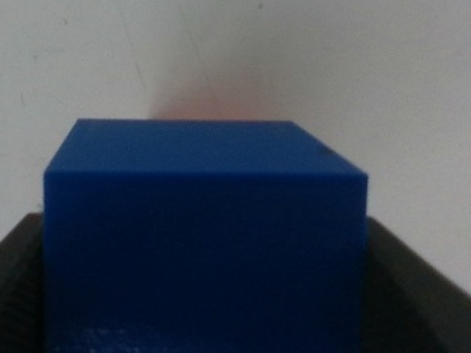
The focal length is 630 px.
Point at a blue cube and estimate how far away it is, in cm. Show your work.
Position in the image: (206, 212)
Endpoints: (44, 236), (365, 236)
Apparent size = 365 - 44 = 321 px
Actual size ≈ 5.5 cm
Distance from the camera = focal length · actual size / apparent size = 630 · 5.5 / 321 = 10.8 cm
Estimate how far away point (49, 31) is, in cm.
27.0
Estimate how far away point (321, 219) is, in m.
0.122
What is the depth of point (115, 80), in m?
0.270
